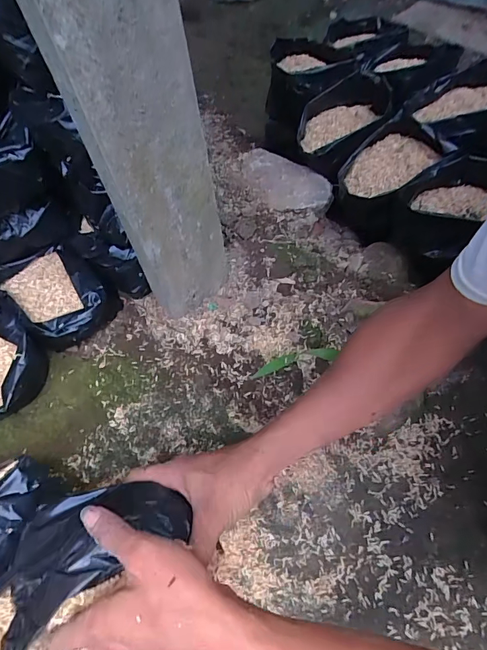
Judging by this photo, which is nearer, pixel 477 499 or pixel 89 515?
pixel 89 515

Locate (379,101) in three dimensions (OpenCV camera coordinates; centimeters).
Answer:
(24.0, -39.5, 71.0)

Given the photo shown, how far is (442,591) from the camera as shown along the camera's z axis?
443mm

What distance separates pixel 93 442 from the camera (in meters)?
0.519

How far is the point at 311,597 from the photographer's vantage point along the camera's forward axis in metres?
0.447

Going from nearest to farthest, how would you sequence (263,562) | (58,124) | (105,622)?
(105,622)
(58,124)
(263,562)

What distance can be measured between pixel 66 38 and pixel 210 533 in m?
0.399

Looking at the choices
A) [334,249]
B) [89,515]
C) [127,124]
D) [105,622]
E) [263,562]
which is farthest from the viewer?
[334,249]

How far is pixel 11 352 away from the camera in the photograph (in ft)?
1.691

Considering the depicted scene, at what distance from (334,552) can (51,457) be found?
36.7 centimetres

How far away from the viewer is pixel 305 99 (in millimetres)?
743

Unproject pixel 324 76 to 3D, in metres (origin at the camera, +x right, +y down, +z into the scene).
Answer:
(0.146, -0.447, 0.722)

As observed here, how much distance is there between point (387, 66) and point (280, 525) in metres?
0.767

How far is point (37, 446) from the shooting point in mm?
526

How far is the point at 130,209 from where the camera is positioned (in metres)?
0.415

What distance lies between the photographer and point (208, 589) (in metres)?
0.269

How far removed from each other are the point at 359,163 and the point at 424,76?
203 mm

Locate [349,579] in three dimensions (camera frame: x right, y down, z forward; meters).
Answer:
(0.119, 0.287, 0.452)

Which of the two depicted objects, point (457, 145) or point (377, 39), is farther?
point (377, 39)

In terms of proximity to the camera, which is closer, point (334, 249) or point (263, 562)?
point (263, 562)

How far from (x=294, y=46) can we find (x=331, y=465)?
2.474 ft

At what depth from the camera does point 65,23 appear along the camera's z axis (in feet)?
0.913

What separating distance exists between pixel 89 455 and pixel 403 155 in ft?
2.076
